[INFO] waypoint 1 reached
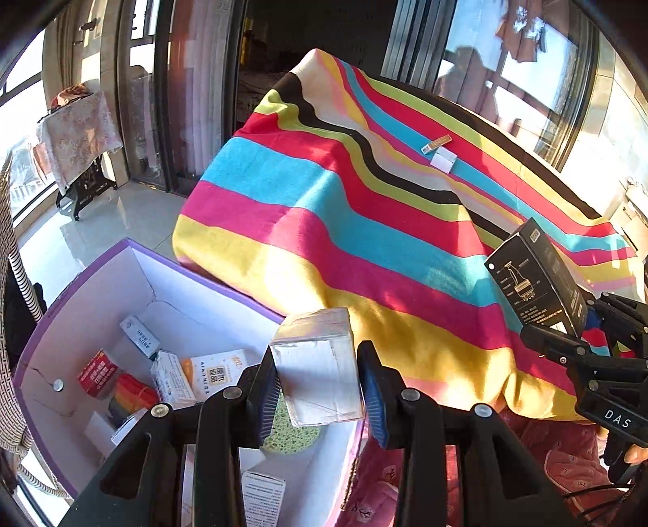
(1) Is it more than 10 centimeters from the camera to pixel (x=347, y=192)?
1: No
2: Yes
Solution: 2: Yes
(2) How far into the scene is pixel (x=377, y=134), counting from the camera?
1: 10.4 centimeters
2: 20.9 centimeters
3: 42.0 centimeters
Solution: 3: 42.0 centimeters
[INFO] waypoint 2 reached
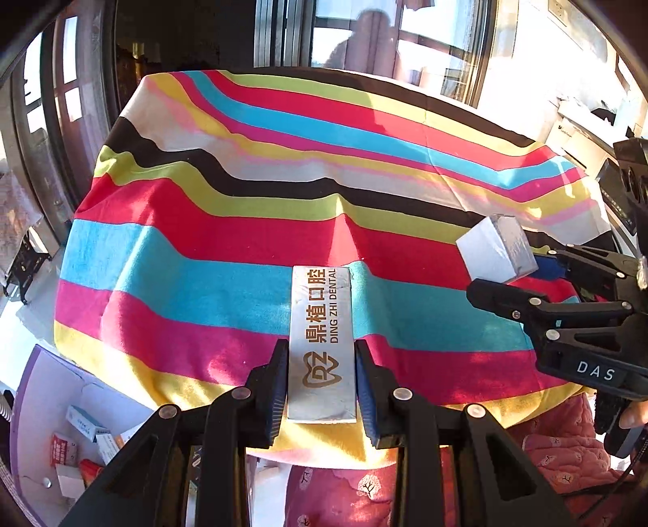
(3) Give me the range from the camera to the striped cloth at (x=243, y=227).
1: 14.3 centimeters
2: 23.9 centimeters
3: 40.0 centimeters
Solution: 2: 23.9 centimeters
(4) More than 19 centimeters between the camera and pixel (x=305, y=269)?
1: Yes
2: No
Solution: 2: No
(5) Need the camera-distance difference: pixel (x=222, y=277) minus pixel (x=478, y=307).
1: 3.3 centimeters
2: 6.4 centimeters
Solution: 2: 6.4 centimeters
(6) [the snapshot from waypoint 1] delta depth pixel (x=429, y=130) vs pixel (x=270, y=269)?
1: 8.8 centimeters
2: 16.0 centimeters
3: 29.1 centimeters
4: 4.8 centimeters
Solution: 3: 29.1 centimeters
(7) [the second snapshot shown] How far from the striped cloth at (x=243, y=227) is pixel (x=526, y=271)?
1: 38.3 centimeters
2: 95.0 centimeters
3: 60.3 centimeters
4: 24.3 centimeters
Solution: 4: 24.3 centimeters
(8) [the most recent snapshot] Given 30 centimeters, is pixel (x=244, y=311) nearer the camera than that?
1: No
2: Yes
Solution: 2: Yes
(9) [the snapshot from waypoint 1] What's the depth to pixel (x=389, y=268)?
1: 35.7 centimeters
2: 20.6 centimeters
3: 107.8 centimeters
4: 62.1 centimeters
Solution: 2: 20.6 centimeters
